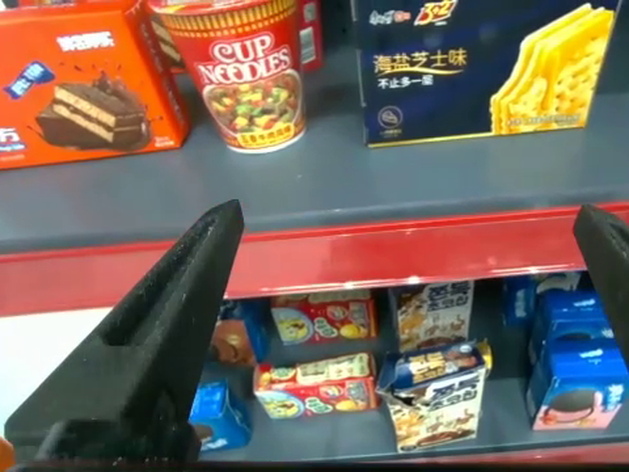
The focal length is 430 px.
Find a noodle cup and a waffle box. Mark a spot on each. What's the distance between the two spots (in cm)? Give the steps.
Noodle cup: pixel (236, 34), depth ≈ 25.6 cm
Waffle box: pixel (481, 67), depth ≈ 28.3 cm
Gap across the image ≈ 15.3 cm
Depth gap = 28.3 - 25.6 = 2.7 cm
Distance = sqrt(gap across the image^2 + depth gap^2) = sqrt(15.3^2 + 2.7^2) = 15.5 cm
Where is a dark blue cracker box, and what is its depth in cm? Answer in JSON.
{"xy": [579, 382], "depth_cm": 50.0}
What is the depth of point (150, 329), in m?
0.08
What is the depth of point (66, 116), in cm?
31.3
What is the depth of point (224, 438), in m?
0.57
